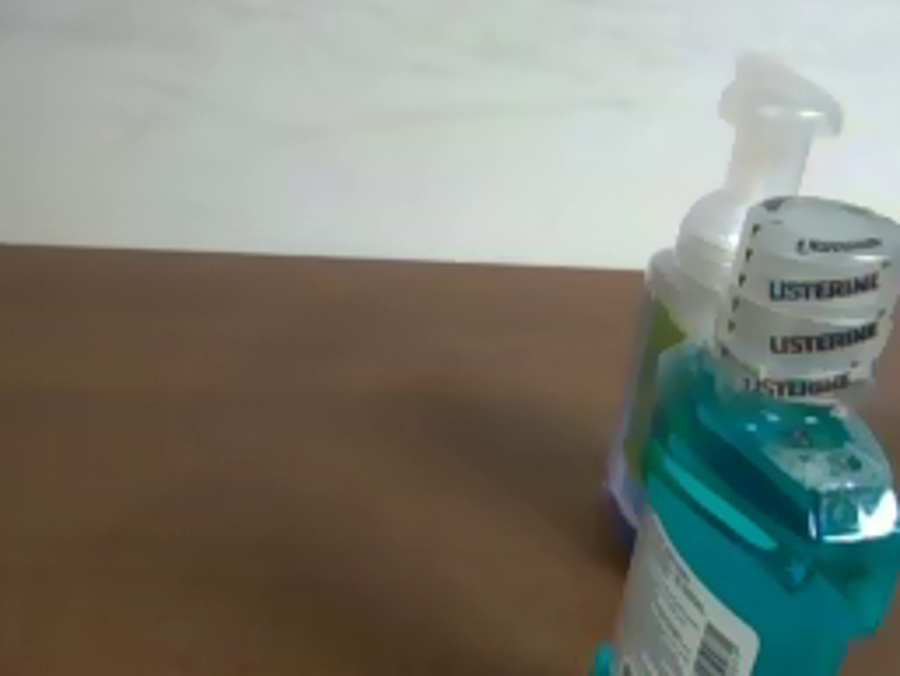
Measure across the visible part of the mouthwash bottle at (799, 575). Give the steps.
Physical size ≈ 5.3 cm
Opposite edges: (639, 541), (889, 595)
Apparent size = √((889 - 639)² + (595 - 541)²) = 256 px
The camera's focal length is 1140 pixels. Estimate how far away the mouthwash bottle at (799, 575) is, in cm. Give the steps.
Distance from the camera = focal length · physical size / apparent size = 1140 · 5.3 / 256 = 23.6 cm
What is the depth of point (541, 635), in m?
0.370
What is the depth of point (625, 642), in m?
0.275
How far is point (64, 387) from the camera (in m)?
0.492
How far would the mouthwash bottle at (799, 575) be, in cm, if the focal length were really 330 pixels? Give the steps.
Distance from the camera = focal length · physical size / apparent size = 330 · 5.3 / 256 = 6.8 cm
